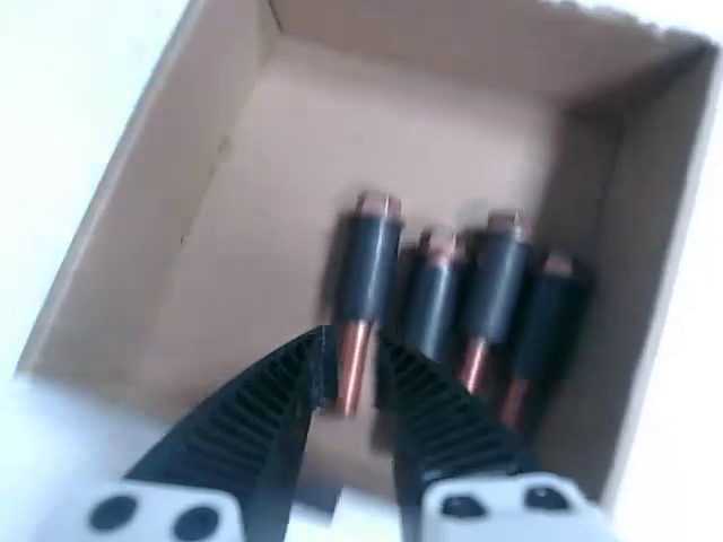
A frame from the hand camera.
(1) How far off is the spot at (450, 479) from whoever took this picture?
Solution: About 8 centimetres.
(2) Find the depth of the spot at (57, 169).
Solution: 20 centimetres from the camera.
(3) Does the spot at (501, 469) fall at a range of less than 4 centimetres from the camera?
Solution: Nope
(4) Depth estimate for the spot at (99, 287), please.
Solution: It's 16 centimetres away.
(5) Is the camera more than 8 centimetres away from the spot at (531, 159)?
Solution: Yep
